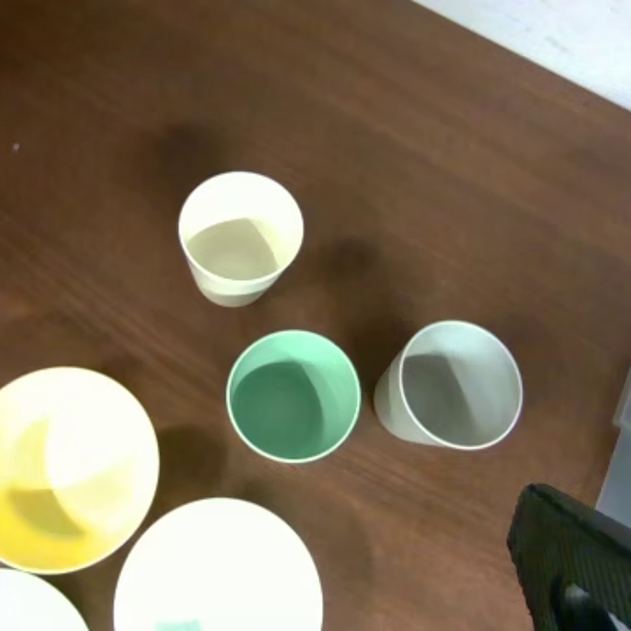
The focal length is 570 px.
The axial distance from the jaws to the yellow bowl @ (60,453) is 235 millimetres.
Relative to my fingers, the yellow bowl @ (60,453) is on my left.
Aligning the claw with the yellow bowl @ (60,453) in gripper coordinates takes 126 millimetres left and 181 millimetres down.
